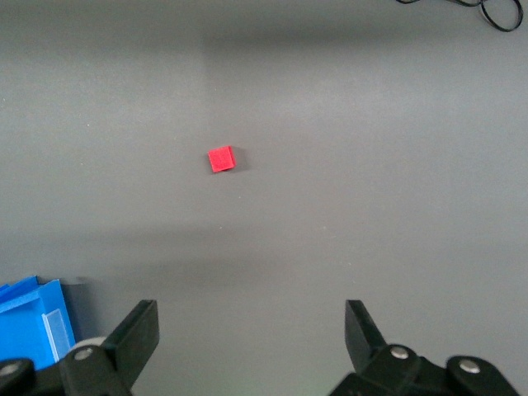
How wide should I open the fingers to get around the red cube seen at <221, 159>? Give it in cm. About 4.6cm.
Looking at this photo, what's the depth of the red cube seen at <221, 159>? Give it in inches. About 21.6in.
